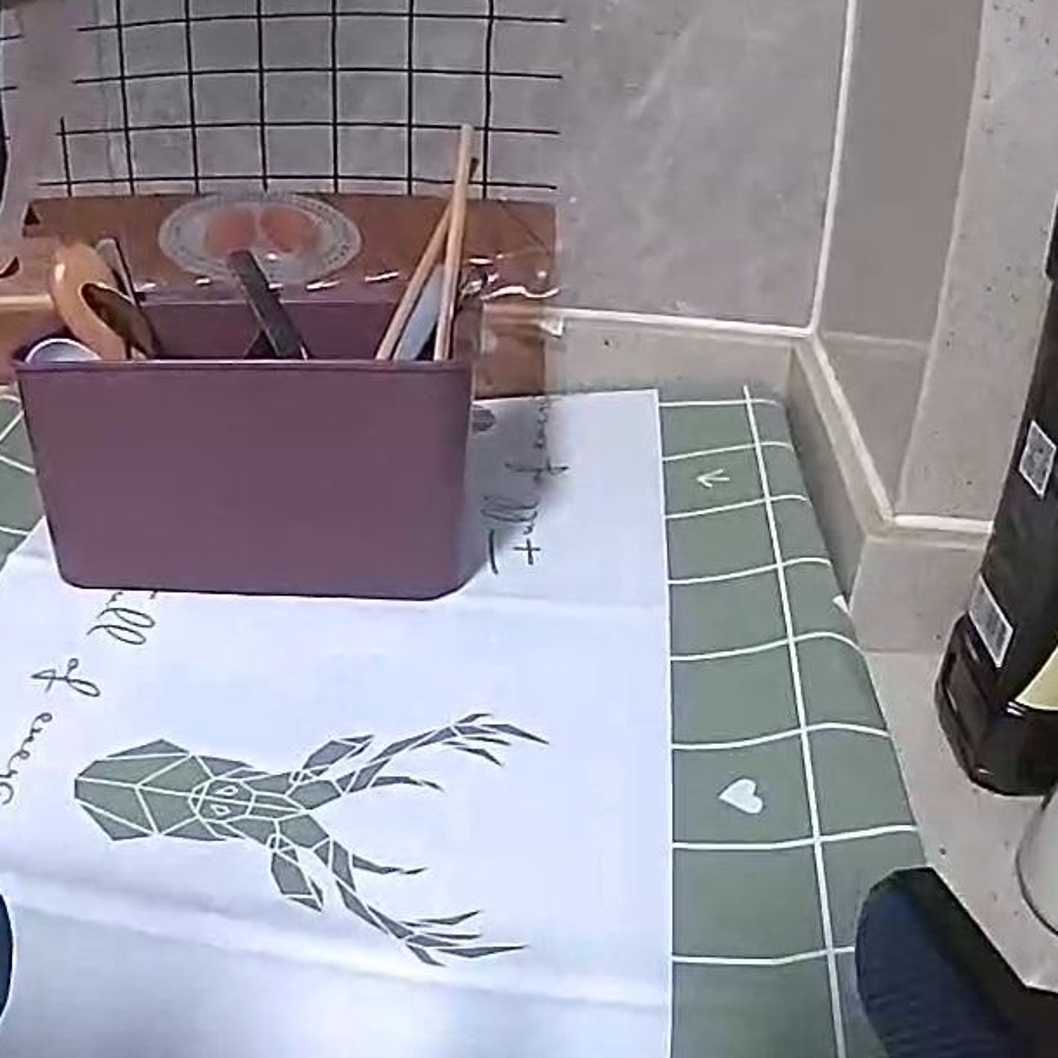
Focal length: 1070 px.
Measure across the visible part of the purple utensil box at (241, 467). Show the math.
True size ≈ 12.8 cm
Opposite edges: (237, 593), (248, 309)
Size in the image = √((248 − 237)² + (593 − 309)²) = 284 px
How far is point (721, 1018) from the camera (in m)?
0.280
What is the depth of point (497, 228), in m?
0.561
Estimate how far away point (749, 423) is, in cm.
53.6
